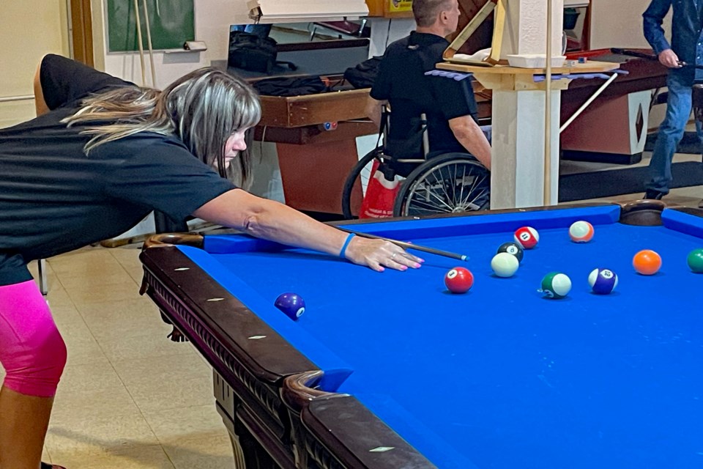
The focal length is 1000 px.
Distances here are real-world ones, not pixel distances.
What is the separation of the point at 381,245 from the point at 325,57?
3735mm

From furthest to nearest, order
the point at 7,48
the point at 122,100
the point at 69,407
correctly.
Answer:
the point at 7,48 > the point at 69,407 > the point at 122,100

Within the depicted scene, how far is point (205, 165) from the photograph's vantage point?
7.21 ft

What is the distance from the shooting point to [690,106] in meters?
5.89

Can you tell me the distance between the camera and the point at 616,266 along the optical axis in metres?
2.24

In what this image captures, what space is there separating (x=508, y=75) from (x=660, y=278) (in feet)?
5.75

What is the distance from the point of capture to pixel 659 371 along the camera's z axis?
5.16ft

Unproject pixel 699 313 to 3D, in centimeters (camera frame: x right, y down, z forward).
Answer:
(66, 15, 189)

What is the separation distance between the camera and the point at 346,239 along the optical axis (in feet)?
7.32

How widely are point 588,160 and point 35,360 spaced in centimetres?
565

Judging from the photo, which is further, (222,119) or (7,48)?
(7,48)

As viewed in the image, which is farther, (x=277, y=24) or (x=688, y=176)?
(x=688, y=176)

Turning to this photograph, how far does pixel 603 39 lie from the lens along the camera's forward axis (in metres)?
7.00

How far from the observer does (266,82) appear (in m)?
5.32

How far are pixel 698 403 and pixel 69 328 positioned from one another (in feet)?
9.77

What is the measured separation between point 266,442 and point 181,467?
112cm

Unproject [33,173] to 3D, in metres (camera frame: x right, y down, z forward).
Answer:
(-0.72, -0.14, 2.25)

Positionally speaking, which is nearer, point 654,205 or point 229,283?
point 229,283

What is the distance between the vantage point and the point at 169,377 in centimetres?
343

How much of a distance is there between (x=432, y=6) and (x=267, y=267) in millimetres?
2468

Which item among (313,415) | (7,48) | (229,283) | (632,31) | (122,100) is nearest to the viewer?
(313,415)

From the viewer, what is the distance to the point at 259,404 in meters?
1.60

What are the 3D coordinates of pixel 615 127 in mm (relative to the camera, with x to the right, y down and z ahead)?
(1868, -759, 7070)
